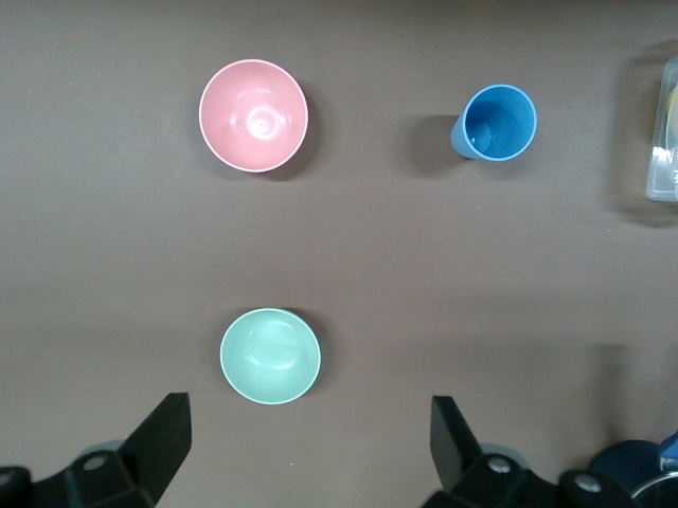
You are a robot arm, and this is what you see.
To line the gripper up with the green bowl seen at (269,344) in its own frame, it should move 89mm left and 117mm down.
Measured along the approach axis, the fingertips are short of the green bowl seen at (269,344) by 418mm.
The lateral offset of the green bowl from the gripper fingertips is 89mm left.
